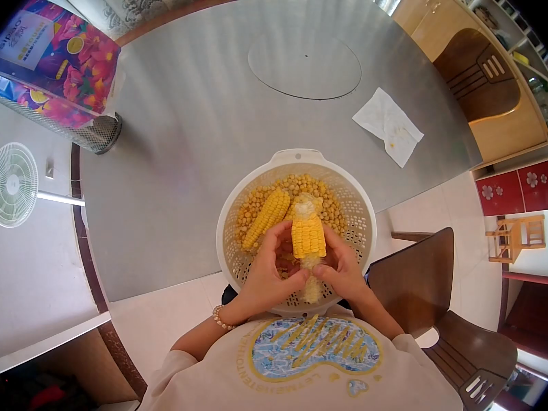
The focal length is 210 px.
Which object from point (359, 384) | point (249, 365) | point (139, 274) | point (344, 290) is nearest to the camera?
point (359, 384)

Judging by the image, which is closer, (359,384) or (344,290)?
(359,384)

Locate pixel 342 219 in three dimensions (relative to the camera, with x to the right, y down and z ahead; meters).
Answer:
(0.128, 0.026, 0.381)

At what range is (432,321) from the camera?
1.859ft

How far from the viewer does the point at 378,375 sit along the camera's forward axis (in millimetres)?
146

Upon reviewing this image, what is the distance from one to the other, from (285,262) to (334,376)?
189 mm

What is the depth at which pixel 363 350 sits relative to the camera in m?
0.187

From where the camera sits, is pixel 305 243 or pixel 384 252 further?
pixel 384 252

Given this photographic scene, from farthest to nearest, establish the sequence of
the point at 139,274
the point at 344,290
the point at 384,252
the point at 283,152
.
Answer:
the point at 384,252
the point at 139,274
the point at 283,152
the point at 344,290

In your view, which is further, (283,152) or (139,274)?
(139,274)

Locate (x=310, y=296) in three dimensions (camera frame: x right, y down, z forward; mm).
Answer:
(51, 125, 269)

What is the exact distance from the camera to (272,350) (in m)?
0.192

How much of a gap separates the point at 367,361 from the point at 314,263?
5.78 inches

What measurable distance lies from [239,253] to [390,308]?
0.577 meters

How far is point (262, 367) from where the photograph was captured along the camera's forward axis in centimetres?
17.0

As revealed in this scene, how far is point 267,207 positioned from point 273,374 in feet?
0.782

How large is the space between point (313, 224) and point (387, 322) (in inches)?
8.83

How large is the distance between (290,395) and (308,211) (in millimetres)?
214

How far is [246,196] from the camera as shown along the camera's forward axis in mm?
358

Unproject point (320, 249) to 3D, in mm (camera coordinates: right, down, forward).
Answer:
(60, 56, 264)

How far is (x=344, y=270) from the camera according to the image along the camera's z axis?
0.265 m

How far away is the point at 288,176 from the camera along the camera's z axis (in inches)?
14.45

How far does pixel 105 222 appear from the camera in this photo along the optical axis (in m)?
0.381
